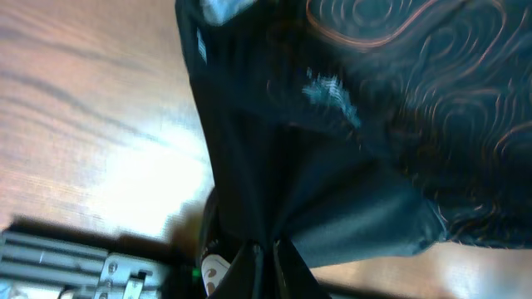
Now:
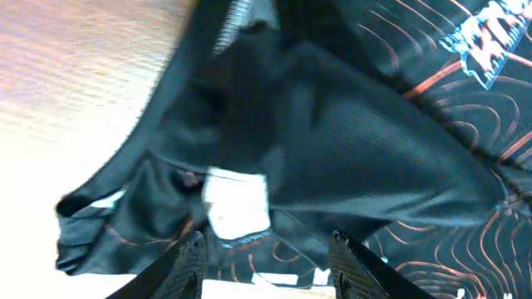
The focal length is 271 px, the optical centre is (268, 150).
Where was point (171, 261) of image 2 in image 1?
on the gripper
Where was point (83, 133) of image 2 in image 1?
out of view
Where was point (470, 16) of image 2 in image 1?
out of view
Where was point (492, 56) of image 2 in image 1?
out of view
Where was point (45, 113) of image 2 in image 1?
out of view
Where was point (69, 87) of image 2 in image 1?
out of view
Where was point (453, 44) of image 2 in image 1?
out of view
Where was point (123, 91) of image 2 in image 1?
out of view
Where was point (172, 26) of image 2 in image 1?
out of view
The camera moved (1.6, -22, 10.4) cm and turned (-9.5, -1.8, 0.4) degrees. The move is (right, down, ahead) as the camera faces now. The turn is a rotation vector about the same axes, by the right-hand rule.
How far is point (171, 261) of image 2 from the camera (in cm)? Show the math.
Same point in image 1: it moves with the camera, so can't triangulate
Depth by eye ≈ 6.9 cm
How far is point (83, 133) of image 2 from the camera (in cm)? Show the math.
Same point in image 1: out of view, so can't triangulate
Depth by eye ≈ 14.0 cm
